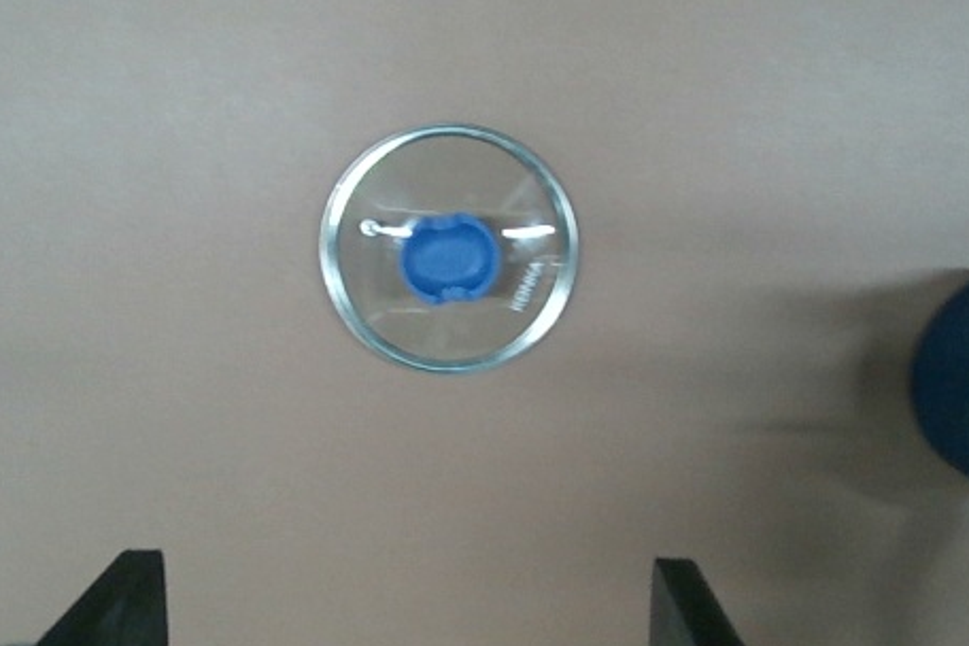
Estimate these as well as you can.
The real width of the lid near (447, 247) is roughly 176 mm.
